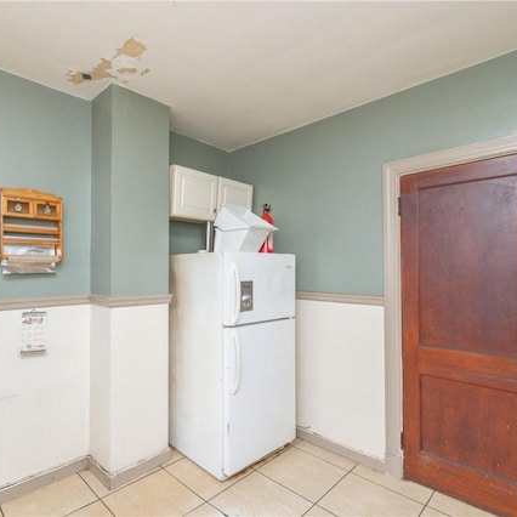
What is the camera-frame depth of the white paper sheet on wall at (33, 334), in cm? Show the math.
Opposite edges: (34, 310), (32, 353)
Physical size parallel to the image plane: about 26.7 cm
Size in the image = sqrt((34 - 32)^2 + (353 - 310)^2) = 43 px
Focal length: about 350 px
Distance from the camera = focal length * physical size / size in the image = 350 * 26.7 / 43 = 217.3 cm
